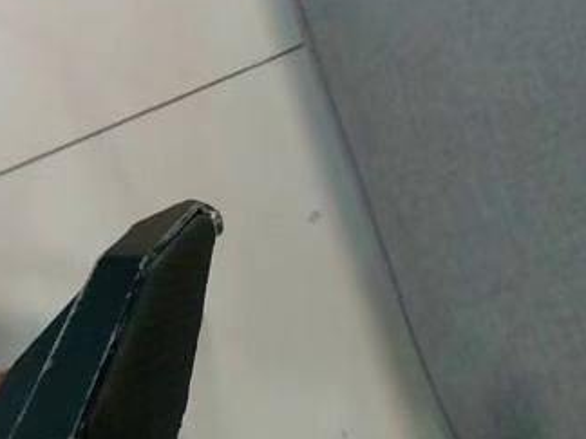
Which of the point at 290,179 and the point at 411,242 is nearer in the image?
the point at 411,242

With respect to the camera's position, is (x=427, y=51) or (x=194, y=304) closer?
(x=194, y=304)

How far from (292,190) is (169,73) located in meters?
0.186

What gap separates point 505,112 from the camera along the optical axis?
0.261 meters

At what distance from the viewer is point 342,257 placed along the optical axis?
2.354ft

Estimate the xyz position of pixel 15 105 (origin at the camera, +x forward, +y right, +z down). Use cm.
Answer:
(84.2, -30.2, -12.7)

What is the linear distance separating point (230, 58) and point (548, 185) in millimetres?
556

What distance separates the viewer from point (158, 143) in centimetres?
79.6

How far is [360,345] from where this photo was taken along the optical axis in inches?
27.83

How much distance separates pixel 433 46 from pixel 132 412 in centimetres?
22.5

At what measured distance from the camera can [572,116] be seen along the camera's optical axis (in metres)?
0.253

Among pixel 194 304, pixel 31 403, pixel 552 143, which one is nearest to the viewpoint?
pixel 31 403

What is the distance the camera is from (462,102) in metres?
0.268

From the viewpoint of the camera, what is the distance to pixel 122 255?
0.295 ft

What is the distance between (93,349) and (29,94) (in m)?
0.818

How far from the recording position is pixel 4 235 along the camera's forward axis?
2.780 ft

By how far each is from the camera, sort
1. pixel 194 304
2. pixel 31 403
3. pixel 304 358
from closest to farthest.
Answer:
1. pixel 31 403
2. pixel 194 304
3. pixel 304 358

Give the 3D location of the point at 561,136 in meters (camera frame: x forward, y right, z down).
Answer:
(0.254, 0.096, -0.030)

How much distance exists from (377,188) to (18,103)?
64.5cm

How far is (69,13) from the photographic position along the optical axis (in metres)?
0.827

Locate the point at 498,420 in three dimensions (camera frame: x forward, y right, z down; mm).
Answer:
(273, 76, 75)
